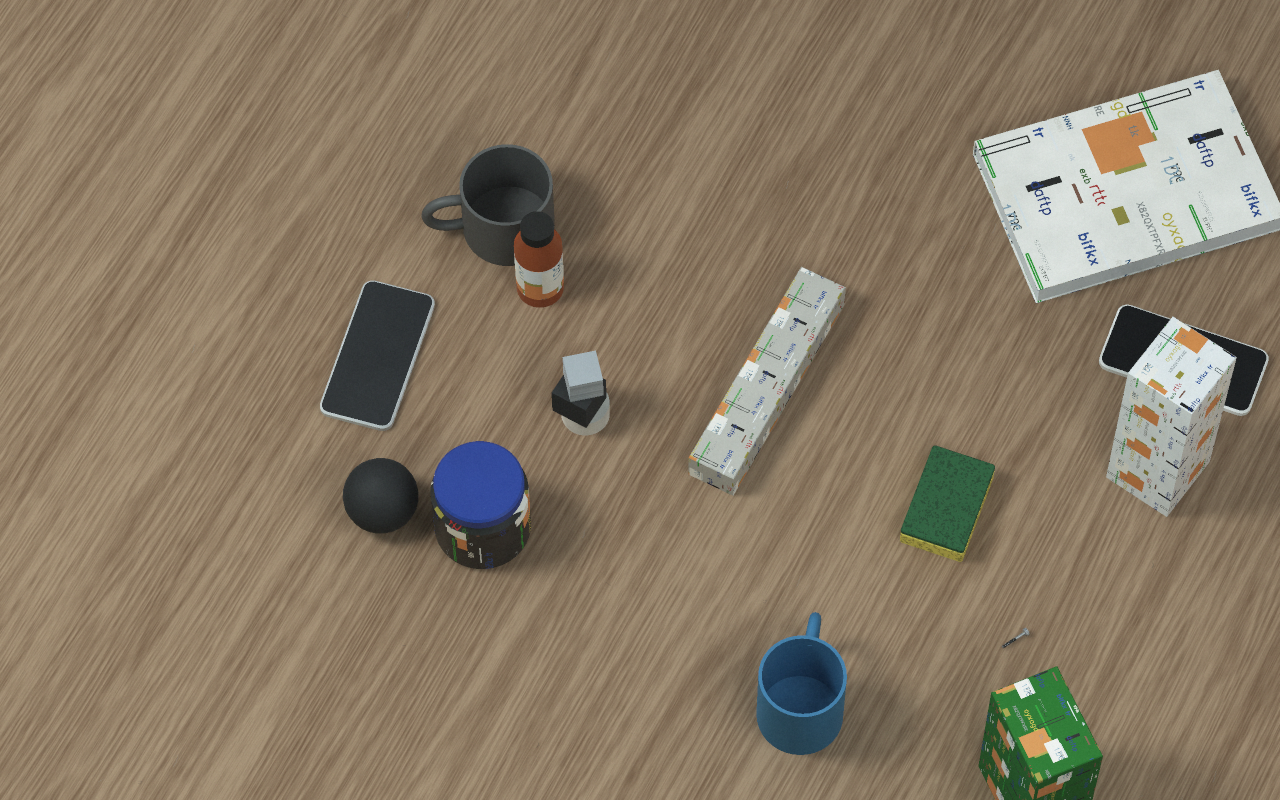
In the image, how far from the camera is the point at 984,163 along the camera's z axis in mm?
3922

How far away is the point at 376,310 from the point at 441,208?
110mm

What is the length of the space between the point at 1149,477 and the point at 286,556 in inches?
30.01

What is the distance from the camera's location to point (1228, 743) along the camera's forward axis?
3690 mm

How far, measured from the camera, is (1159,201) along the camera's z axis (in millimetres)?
3903

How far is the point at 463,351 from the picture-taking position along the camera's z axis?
3866 millimetres

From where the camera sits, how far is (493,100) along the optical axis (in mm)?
3985

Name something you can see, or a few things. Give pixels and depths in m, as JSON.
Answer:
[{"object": "phone", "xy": [377, 355], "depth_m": 3.856}, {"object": "jar", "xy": [480, 505], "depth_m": 3.690}]

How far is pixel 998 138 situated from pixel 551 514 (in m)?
0.551

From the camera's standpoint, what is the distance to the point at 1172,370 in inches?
142.66

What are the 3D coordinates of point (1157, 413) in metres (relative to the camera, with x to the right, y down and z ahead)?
(0.441, 0.012, 3.645)

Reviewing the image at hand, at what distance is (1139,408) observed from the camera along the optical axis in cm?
366.0

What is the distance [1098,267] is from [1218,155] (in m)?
0.164

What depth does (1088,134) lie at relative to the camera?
12.911ft

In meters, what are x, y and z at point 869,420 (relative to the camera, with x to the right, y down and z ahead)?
(0.206, 0.018, 3.832)
